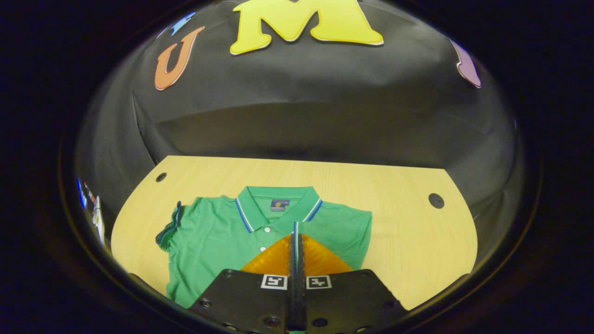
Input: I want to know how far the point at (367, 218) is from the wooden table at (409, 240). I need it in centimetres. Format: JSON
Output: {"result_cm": 10.8}
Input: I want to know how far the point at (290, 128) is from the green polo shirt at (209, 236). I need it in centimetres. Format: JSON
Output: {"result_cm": 31.2}
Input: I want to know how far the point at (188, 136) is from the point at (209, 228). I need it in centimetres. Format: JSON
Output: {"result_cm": 37.8}
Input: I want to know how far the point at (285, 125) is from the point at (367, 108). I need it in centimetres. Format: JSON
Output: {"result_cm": 18.9}
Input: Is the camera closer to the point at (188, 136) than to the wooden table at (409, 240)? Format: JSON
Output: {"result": false}
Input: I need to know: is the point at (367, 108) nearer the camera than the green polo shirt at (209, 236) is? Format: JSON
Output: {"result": false}
